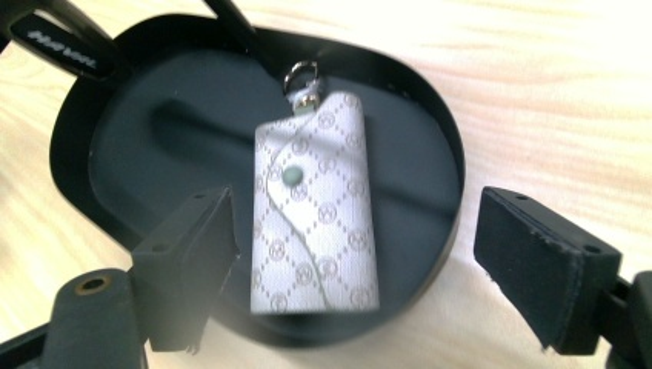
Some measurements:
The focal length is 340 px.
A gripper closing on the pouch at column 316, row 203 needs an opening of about 5.8 centimeters.
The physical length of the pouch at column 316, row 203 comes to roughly 10.2 centimeters.
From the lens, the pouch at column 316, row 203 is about 15.4 centimeters away.
